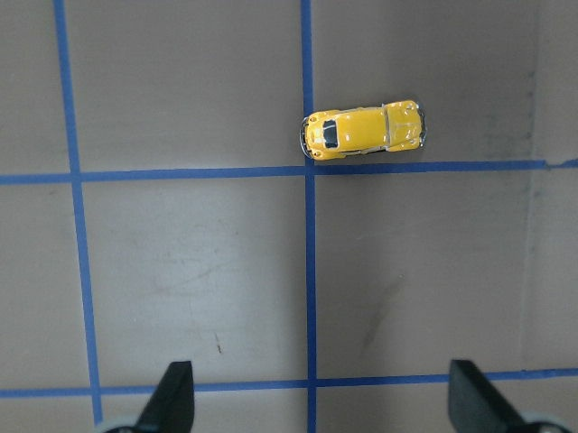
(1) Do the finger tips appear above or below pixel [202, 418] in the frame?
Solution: above
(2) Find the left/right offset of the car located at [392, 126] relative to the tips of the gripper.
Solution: right by 8.4 centimetres
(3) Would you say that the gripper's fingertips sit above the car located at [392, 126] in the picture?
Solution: no
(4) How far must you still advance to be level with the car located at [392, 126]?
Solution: about 25.2 centimetres
